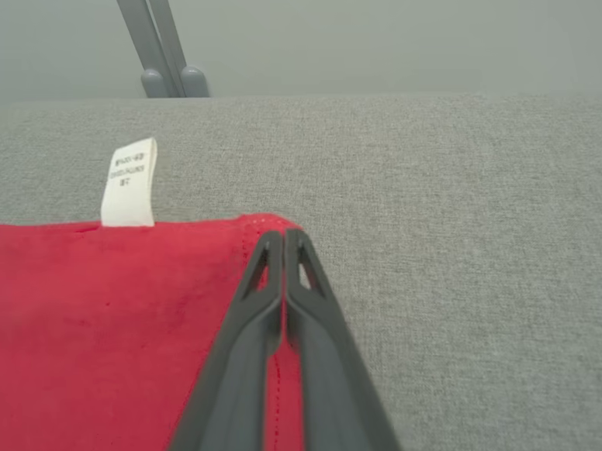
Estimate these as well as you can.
So how far away from us is pixel (x=517, y=121) in this picture, in centimetres?
27.8 cm

Which is further into the scene, pixel (x=65, y=363) or pixel (x=436, y=166)?
pixel (x=436, y=166)

Camera distance of pixel (x=246, y=111), in centimetres?
30.1 cm

I need the actual distance from pixel (x=456, y=318) to pixel (x=526, y=41), not the on-screen one. Measure in centimetres.
53.1 cm

How far away from the viewer does pixel (x=366, y=43) sit, in centimetres?
55.6 cm

What's the depth of pixel (x=526, y=41) in this frame, in centimetres?
54.1 cm

